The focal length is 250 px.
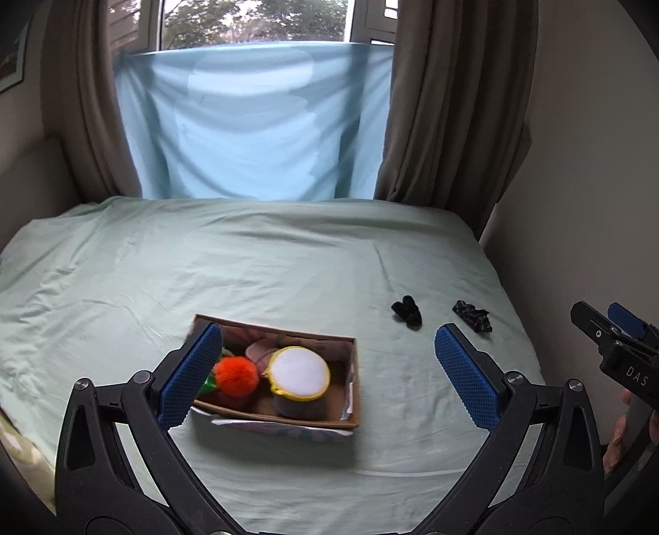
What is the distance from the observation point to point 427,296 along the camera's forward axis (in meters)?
0.636

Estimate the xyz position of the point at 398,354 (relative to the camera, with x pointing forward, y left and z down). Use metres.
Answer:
(0.504, -0.151, 0.212)

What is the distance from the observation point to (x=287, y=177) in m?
1.047

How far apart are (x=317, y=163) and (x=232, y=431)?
38.42 inches

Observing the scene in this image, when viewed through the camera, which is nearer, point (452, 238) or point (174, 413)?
point (174, 413)

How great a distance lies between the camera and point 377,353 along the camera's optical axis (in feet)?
1.658

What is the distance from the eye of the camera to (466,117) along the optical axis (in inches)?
27.95

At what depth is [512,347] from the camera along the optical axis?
20.02 inches

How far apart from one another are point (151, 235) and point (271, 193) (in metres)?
0.554

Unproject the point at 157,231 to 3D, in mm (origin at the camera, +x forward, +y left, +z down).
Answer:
(735, 595, -88)

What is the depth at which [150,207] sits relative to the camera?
819 mm

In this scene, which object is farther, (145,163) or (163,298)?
(145,163)

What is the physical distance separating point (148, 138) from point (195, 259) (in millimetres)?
768

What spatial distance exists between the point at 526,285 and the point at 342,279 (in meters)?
0.685

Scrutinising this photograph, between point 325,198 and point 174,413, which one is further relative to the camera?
point 325,198

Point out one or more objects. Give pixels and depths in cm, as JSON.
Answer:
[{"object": "orange pompom", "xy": [237, 375], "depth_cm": 35.7}]

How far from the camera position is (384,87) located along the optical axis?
808 millimetres

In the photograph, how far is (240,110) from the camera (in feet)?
2.752
